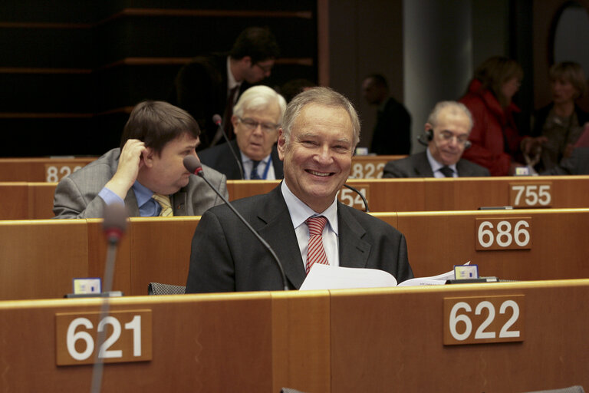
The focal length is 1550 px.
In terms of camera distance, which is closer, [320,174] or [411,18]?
[320,174]

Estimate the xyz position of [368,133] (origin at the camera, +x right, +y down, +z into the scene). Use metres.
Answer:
(0.79, -0.68, 16.61)

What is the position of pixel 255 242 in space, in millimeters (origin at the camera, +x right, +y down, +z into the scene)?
(-102, 121, 4098)

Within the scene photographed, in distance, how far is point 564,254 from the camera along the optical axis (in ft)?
19.2

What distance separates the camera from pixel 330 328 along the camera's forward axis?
287 cm

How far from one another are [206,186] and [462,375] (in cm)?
329

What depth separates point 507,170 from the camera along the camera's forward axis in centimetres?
1155

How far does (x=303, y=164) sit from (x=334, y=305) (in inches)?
60.0

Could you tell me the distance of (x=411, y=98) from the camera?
17500 mm

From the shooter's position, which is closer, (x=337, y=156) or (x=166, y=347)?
(x=166, y=347)

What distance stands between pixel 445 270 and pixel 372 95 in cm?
1037

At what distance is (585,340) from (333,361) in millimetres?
547

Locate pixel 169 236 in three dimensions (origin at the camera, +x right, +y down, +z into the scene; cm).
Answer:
(-42, 13, 519)

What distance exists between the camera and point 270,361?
111 inches

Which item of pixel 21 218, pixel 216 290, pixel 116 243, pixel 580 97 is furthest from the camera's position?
pixel 580 97

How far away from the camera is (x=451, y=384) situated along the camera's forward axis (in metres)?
2.96

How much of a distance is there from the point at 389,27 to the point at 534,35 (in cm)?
178

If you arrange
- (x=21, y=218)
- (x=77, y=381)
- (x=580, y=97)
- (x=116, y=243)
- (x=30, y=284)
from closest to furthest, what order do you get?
(x=116, y=243) < (x=77, y=381) < (x=30, y=284) < (x=21, y=218) < (x=580, y=97)

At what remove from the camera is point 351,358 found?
9.41ft

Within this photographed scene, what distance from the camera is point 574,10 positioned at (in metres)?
15.6

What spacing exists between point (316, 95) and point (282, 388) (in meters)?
1.99

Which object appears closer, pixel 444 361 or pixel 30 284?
pixel 444 361

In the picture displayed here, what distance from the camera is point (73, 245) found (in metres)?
5.01
